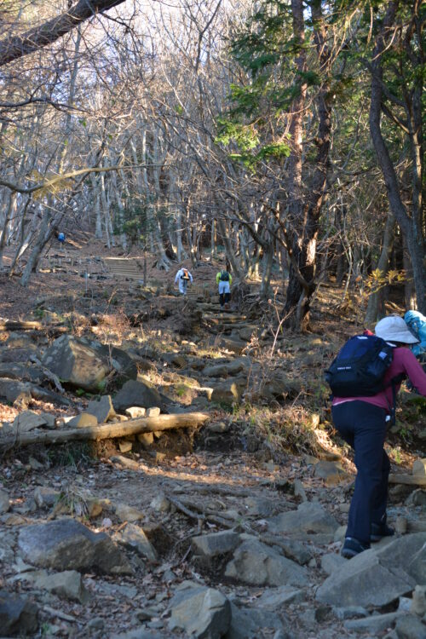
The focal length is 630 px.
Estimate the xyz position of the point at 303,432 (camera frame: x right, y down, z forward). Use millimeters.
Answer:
(1148, 1428, 7945)

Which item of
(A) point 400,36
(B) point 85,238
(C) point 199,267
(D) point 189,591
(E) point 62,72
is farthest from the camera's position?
(B) point 85,238

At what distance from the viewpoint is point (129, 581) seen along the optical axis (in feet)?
13.3

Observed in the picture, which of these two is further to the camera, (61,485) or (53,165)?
(53,165)

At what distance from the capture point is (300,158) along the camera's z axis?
15.7 metres

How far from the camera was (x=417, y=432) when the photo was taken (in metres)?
9.09

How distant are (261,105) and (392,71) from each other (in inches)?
116

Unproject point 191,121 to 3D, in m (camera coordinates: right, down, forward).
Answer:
(-0.51, -4.68, 14.84)

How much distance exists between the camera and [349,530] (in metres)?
4.51

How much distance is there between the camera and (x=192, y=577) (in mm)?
4273

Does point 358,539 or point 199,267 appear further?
point 199,267

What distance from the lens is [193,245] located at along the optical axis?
3372 cm

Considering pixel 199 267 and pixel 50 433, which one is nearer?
pixel 50 433

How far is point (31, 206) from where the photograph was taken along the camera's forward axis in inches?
1088

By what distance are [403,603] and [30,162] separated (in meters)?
21.6

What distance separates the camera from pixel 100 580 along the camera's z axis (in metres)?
3.94

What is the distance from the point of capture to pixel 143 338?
13852mm

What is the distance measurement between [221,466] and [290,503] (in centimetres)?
129

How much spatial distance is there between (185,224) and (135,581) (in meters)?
23.6

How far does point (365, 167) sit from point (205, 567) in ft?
51.6

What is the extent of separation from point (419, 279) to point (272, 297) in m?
11.5

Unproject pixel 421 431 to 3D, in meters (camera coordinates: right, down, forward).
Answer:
(3.02, 1.63, 9.11)

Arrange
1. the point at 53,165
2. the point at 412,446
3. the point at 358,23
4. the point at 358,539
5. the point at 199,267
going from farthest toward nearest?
the point at 199,267, the point at 53,165, the point at 358,23, the point at 412,446, the point at 358,539
